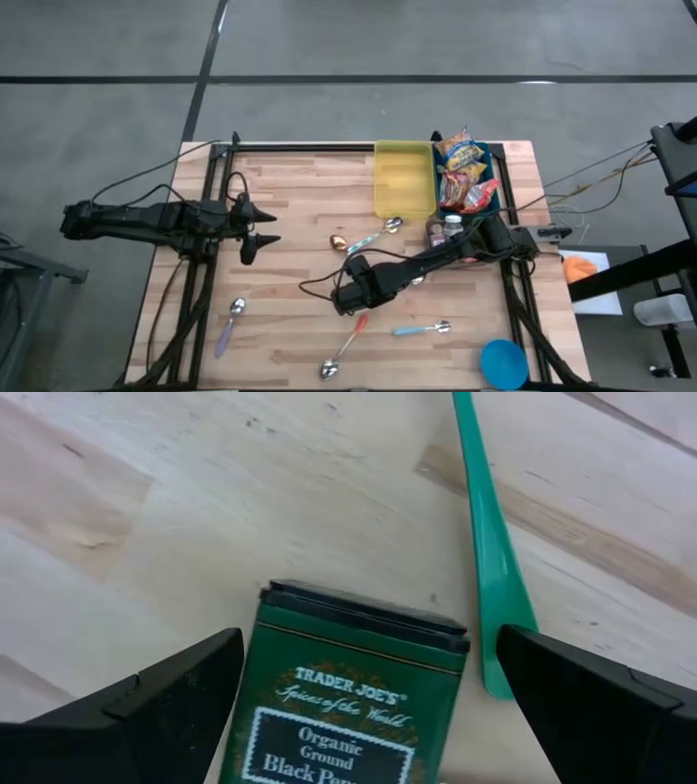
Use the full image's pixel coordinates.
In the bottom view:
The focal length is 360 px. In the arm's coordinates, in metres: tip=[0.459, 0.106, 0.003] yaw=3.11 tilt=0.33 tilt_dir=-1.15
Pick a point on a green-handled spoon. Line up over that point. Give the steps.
Green-handled spoon: pixel (491, 588)
Where the gripper would land: (381, 647)
Offset right in the image ≈ 0.034 m
Offset up in the image ≈ 0.018 m
Image right, in the arm's axes = (cos(yaw), sin(yaw)) = (cos(3.11), sin(3.11)) = (-1.000, 0.032)
Image up, in the arm's axes = (-sin(yaw), cos(yaw)) = (-0.032, -1.000)
Move = offset right × image right + offset up × image up = 0.034 × (-1.000, 0.032) + 0.018 × (-0.032, -1.000) = (-0.035, -0.017) m
New position = tip + move = (0.459, 0.106) + (-0.035, -0.017) = (0.424, 0.089) m
Length of the move = √((-0.035)² + (-0.017)²) = 0.039 m
Already lined up (within 0.02 m)? 0.039 ≥ 0.02, so no
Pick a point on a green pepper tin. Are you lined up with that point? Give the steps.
Green pepper tin: pixel (343, 691)
Where the gripper would land: (381, 647)
Offset right in the image ≈ -0.008 m
Offset up in the image ≈ -0.008 m
Image right, in the arm's axes = (cos(yaw), sin(yaw)) = (cos(3.11), sin(3.11)) = (-1.000, 0.032)
Image up, in the arm's axes = (-sin(yaw), cos(yaw)) = (-0.032, -1.000)
Move = offset right × image right + offset up × image up = -0.008 × (-1.000, 0.032) + (-0.008) × (-0.032, -1.000) = (0.008, 0.008) m
New position = tip + move = (0.459, 0.106) + (0.008, 0.008) = (0.467, 0.114) m
Length of the move = √(0.008² + 0.008²) = 0.011 m
Lined up (within 0.02 m)? 0.011 < 0.02, so yes
